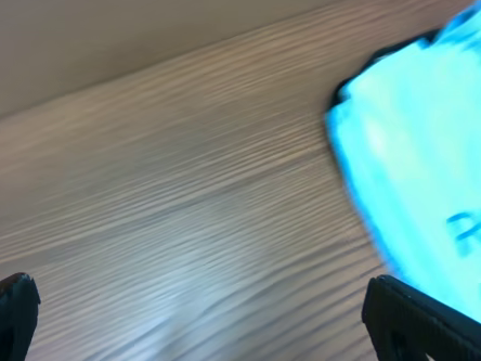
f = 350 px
* **the blue fabric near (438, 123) side relative to gripper (left/right):** Right
* **remaining stroke from the fingertips to the blue fabric:** 237 mm
